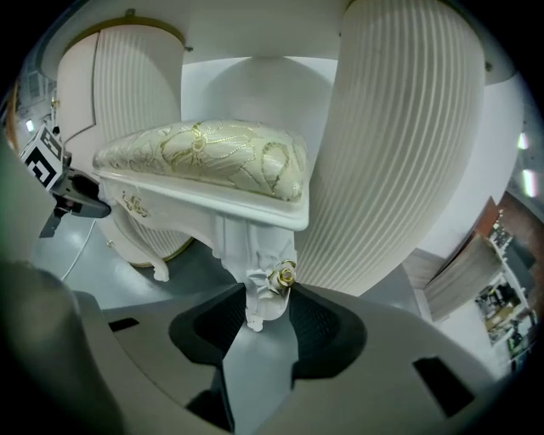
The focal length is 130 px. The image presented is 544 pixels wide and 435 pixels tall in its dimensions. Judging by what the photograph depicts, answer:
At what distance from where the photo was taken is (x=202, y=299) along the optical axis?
0.066m

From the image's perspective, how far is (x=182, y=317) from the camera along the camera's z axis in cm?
4.5

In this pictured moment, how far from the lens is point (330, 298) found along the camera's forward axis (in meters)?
0.069

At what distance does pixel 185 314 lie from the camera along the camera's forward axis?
0.156ft
